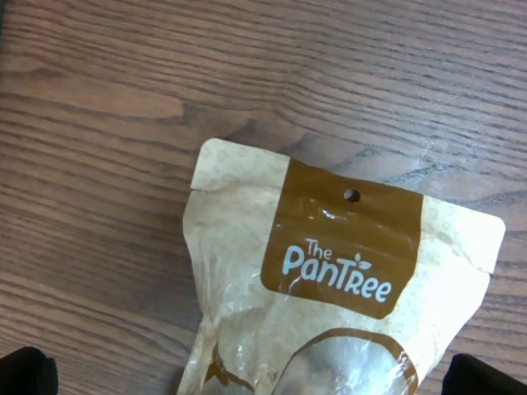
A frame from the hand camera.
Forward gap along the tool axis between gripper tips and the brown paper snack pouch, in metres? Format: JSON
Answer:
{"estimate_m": 0.088}
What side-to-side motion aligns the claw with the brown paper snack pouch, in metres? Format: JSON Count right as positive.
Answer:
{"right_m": 0.044}
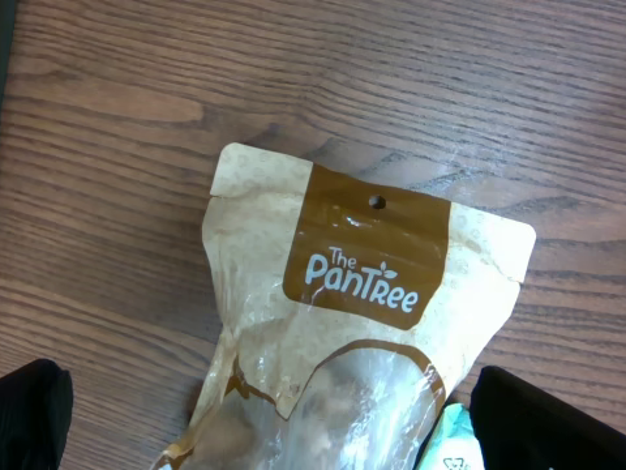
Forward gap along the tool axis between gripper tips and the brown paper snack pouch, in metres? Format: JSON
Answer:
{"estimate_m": 0.088}
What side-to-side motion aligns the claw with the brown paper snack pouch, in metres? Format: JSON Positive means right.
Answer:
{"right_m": 0.046}
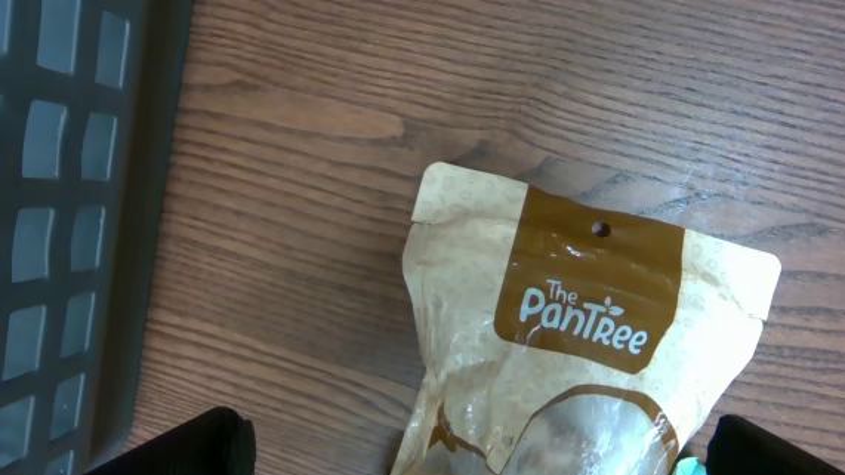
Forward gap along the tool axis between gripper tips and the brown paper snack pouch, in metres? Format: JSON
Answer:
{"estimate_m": 0.088}
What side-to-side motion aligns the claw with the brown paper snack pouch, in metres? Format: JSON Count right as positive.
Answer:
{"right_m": 0.044}
